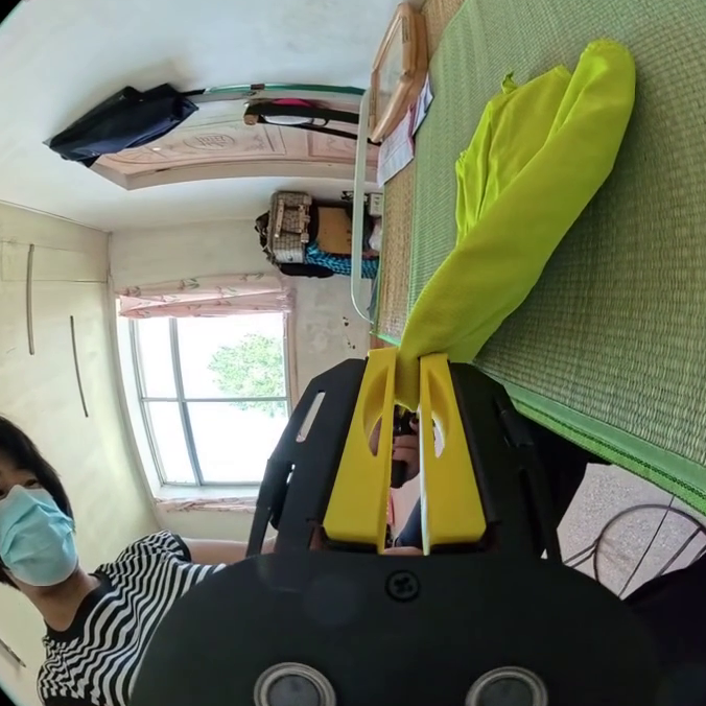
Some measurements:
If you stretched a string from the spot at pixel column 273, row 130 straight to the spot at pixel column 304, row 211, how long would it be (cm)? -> 96.7 cm
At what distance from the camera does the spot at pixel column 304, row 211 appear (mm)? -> 2400 mm
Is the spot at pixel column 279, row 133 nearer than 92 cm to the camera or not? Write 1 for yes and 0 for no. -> 0
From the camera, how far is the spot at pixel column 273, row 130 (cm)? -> 143.9 cm
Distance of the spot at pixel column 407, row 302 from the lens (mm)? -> 764 mm
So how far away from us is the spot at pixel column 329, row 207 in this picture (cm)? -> 262.4 cm
